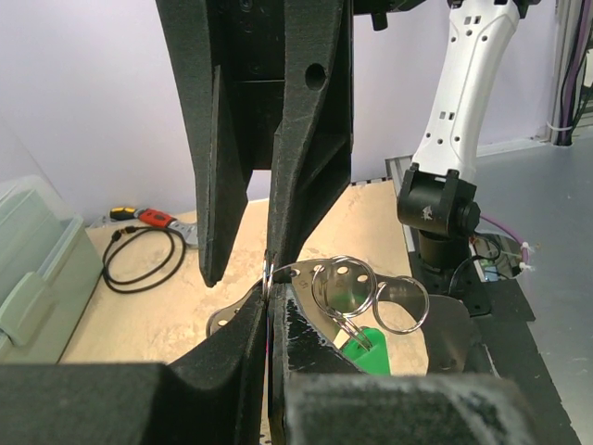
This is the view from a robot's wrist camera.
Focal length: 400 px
In this picture, how far from the camera is point x=313, y=265?
Relative to the camera, point x=313, y=265 sits at a depth of 14.4cm.
So how far away from us is point x=428, y=107 in this picture?
The camera depth at point x=428, y=107 is 71.7cm.
Give the depth of point x=472, y=34 relative to the camera.
Relative to the camera, point x=472, y=34 sits at a depth of 42.6cm.
Which sits further from the lens, point x=435, y=56 or point x=474, y=236?
Of the two, point x=474, y=236 and point x=435, y=56, the farther is point x=435, y=56.
How long would a straight line from point x=428, y=107 to point x=435, y=56 be?
distance from point x=428, y=107 to point x=435, y=56 is roughly 8.9cm
Estimate how far from the lens point x=460, y=287 is.
In camera coordinates, point x=460, y=287 has a depth of 49.1cm.
